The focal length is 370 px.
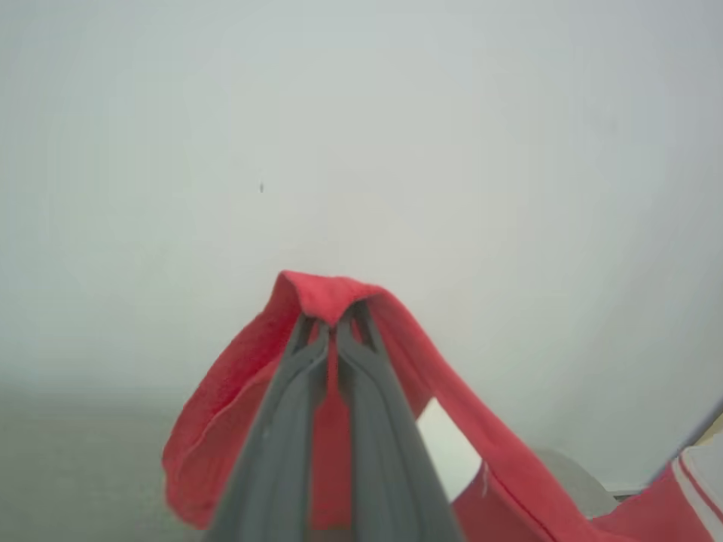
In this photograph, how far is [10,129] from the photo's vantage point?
31.9 cm

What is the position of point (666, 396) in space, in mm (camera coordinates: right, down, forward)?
(776, 319, 951)

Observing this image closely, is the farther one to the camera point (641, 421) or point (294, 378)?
point (641, 421)

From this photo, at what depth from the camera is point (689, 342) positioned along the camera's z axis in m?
0.882

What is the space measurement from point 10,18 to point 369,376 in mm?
457

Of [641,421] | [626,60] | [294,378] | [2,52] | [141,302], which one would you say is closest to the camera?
[294,378]

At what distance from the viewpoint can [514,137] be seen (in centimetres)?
51.8

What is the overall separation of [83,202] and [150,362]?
21.7 centimetres

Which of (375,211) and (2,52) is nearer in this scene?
(2,52)

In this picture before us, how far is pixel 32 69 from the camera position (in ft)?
1.018

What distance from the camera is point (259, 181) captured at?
0.424 metres

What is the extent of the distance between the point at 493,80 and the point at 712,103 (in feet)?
1.405

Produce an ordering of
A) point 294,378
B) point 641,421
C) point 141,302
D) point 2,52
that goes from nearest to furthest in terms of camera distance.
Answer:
point 294,378, point 2,52, point 141,302, point 641,421

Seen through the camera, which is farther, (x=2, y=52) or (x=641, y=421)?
(x=641, y=421)

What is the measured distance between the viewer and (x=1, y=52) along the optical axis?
29.7 centimetres

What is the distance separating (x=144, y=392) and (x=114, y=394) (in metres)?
0.037

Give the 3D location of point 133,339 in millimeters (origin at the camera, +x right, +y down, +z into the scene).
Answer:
(-290, 88, 436)

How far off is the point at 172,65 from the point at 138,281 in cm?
24.0

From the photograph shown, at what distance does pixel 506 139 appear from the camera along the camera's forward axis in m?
0.515

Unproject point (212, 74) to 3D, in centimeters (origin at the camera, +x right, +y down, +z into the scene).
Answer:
(-15.3, -20.2, 36.8)

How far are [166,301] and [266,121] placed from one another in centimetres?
24.8

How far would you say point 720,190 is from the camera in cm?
71.1

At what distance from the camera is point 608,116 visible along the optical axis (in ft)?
1.828
